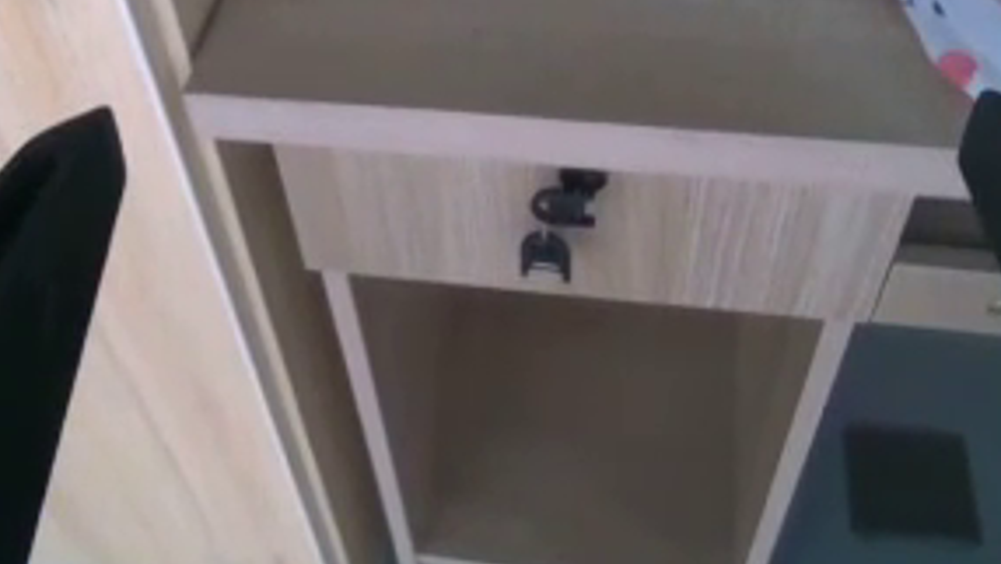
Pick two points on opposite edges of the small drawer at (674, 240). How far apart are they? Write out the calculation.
True size ~ 25.6 cm
Edge pixels: (290, 207), (886, 259)
Apparent size = sqrt((886 - 290)**2 + (259 - 207)**2) = 598 px
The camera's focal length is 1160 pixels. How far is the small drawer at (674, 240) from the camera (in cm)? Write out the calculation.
Distance = focal length * true size / apparent size = 1160 * 25.6 / 598 = 49.7 cm
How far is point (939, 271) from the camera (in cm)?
47.7
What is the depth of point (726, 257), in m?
0.499
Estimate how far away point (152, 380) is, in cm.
64.1
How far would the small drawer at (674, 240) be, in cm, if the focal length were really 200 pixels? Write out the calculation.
Distance = focal length * true size / apparent size = 200 * 25.6 / 598 = 8.6 cm
